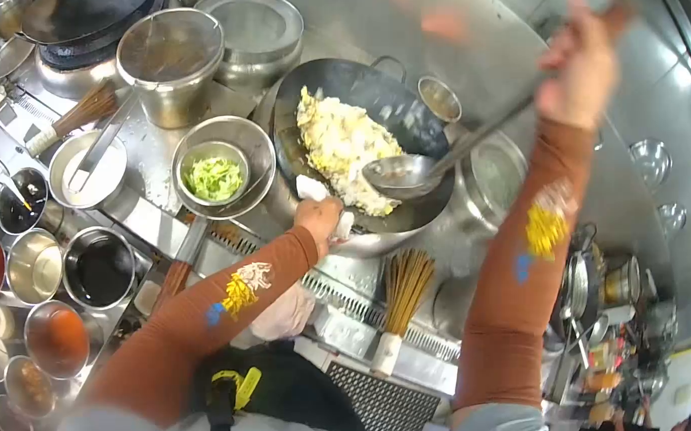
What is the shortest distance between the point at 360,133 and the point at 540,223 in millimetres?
484

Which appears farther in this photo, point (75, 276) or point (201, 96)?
point (201, 96)

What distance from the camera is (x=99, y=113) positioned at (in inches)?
21.97

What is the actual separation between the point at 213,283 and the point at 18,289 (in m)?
0.510

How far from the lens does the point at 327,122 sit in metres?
0.662

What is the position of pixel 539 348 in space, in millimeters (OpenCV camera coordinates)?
(223, 142, 269)

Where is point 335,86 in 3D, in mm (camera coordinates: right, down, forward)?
(-14, -310, 702)

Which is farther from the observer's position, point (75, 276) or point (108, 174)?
point (108, 174)

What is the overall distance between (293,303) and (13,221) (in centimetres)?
69.8

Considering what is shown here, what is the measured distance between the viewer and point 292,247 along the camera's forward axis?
395 mm

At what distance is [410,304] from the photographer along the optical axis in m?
0.710

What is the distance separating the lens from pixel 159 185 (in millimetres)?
616

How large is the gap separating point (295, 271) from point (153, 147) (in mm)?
534

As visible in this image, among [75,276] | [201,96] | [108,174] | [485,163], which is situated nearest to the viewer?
[75,276]

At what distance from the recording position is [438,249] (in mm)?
903

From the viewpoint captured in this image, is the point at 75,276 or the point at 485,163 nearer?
the point at 75,276

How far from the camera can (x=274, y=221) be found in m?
0.741

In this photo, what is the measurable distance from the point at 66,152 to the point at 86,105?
17.0 cm

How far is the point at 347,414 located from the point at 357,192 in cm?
43.1

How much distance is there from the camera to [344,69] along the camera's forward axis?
70.1cm

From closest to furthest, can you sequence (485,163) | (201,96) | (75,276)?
(75,276)
(201,96)
(485,163)

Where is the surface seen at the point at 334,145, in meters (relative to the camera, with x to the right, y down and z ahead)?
(-0.020, -0.150, 0.657)

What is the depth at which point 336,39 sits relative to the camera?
3.261 ft
